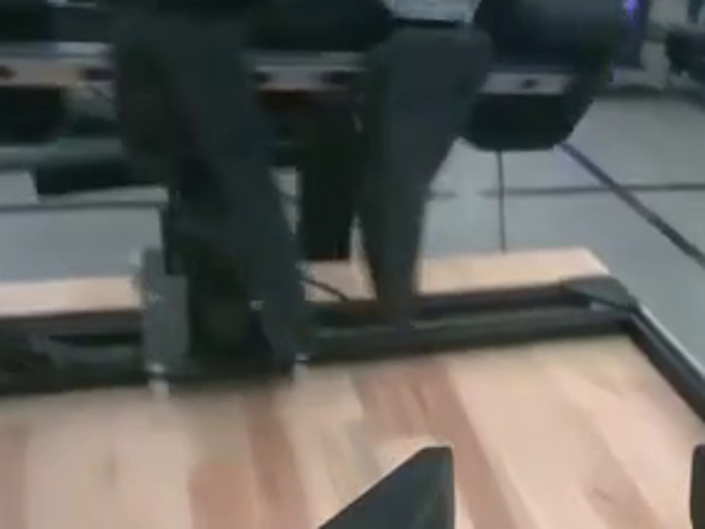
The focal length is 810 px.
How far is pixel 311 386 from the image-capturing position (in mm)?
659

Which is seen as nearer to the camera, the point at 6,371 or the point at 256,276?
the point at 256,276

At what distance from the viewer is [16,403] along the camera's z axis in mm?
636

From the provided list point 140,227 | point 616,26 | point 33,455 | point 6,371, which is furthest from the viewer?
point 140,227

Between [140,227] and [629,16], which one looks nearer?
[629,16]

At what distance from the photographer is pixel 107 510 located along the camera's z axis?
53.7cm

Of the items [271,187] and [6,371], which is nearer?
[271,187]

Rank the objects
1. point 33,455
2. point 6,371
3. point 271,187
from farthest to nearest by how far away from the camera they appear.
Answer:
point 6,371
point 33,455
point 271,187

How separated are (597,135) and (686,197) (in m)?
0.787

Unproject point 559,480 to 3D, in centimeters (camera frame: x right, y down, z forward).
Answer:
(14.9, 15.6, 55.9)

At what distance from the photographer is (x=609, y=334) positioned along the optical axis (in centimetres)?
74.0

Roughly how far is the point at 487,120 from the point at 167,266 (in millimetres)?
475

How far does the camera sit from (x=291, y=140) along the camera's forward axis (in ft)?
0.801

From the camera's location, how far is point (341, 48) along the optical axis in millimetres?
222

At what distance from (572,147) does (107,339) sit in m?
3.535

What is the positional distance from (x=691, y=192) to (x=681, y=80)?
1.619 m

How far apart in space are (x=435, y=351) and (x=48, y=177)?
1.534 ft

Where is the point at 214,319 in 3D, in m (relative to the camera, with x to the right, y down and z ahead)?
(-0.104, 0.044, 0.658)

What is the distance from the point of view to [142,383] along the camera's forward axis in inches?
25.87

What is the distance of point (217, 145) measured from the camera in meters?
0.201

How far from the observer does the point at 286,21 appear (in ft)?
0.712

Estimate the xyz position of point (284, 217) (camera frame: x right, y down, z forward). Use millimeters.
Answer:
(-15, -11, 200)

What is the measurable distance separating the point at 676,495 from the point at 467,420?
0.551 ft
